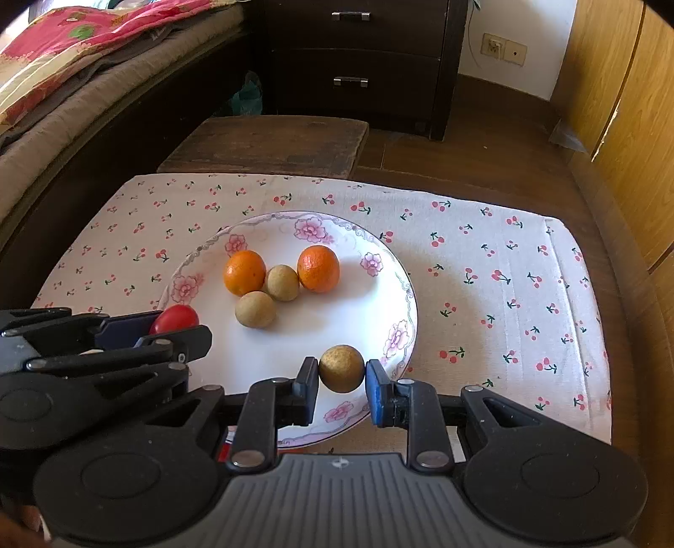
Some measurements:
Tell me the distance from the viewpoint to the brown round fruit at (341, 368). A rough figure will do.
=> The depth is 14 centimetres.
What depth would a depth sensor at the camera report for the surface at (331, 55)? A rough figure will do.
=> 65 centimetres or so.
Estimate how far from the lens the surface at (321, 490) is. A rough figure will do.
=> Its depth is about 5 centimetres.
